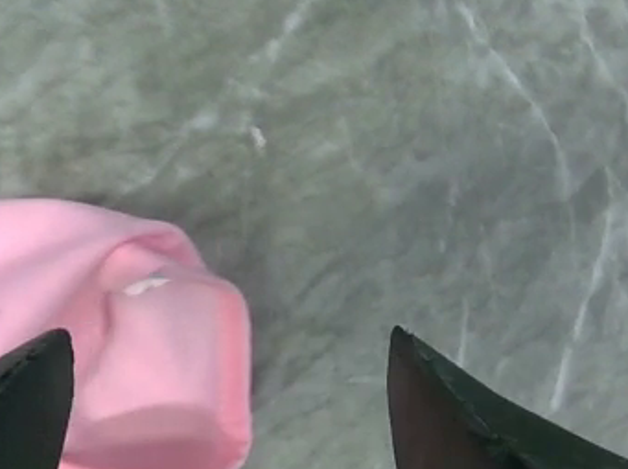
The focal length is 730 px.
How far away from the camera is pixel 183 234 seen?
241 millimetres

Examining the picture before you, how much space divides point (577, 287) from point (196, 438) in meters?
0.16

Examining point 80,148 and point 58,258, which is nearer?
point 58,258

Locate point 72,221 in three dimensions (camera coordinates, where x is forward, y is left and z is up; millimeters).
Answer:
(227, 77, 4)

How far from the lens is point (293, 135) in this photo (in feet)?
0.86

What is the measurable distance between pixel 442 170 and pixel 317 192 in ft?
0.16

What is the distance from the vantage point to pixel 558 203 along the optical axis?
0.944 feet

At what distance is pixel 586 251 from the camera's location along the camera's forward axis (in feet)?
0.95

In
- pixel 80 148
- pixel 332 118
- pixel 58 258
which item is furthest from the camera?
pixel 332 118

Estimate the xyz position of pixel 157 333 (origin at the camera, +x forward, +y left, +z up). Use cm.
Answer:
(24.2, 5.3, -3.4)

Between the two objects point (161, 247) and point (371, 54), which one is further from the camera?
point (371, 54)

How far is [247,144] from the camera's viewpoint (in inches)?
10.19

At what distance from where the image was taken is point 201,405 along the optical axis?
0.25 m

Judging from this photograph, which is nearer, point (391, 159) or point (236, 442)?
point (236, 442)

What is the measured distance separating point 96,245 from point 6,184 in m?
0.04

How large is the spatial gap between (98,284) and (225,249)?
47mm

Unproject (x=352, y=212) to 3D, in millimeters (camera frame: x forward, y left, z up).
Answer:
(268, -14, 8)

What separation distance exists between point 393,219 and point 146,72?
10.3 cm

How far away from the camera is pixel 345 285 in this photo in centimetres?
26.9

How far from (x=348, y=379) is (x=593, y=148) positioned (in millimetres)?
130

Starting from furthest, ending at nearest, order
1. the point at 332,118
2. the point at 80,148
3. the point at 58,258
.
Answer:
the point at 332,118
the point at 80,148
the point at 58,258

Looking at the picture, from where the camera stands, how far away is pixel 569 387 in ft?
0.96

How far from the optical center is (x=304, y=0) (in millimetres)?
262
